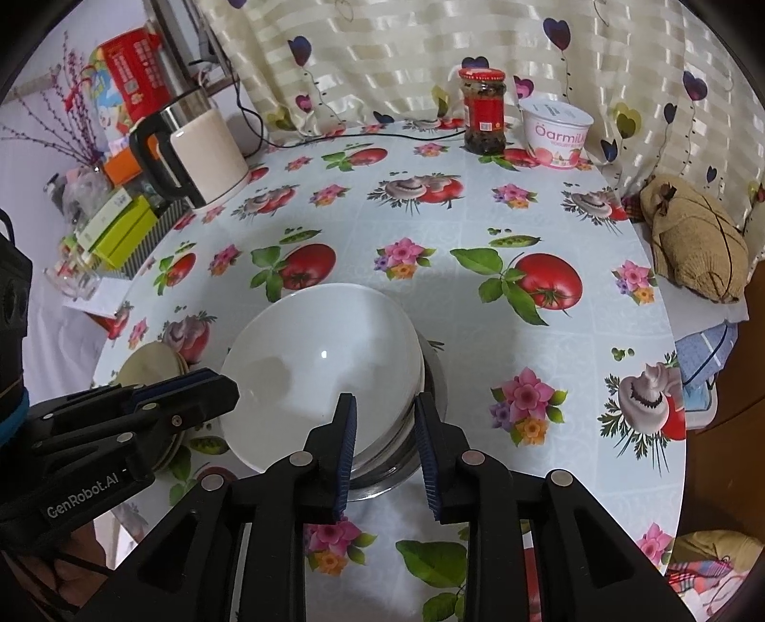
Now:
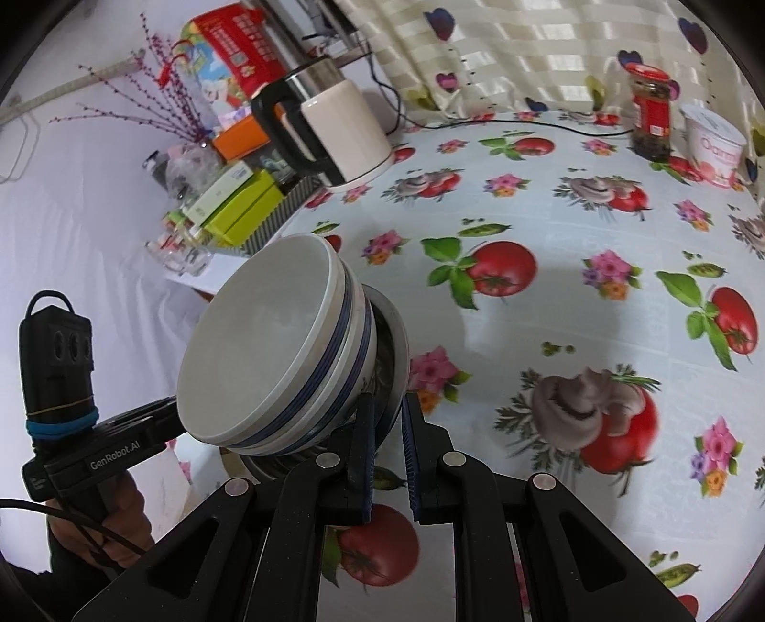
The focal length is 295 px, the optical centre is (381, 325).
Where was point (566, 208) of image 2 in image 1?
[375, 208]
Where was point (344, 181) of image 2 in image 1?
[205, 203]
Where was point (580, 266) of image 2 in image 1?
[373, 255]
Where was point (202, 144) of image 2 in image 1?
[95, 168]
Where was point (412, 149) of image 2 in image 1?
[266, 169]
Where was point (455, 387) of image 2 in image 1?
hidden
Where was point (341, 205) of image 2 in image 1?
[200, 226]
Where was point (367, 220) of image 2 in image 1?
[217, 238]
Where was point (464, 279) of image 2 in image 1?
[277, 279]
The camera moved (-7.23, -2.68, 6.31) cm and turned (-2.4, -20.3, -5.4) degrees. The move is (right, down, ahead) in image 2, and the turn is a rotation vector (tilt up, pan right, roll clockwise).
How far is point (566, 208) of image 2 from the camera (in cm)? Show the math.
Match in image 1: (375, 208)
Lens distortion: too large to triangulate
Depth by eye: about 24.8 cm
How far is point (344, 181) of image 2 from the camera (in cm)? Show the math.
Match in image 1: (205, 203)
Lens distortion: too large to triangulate
Depth by eye: about 45.6 cm
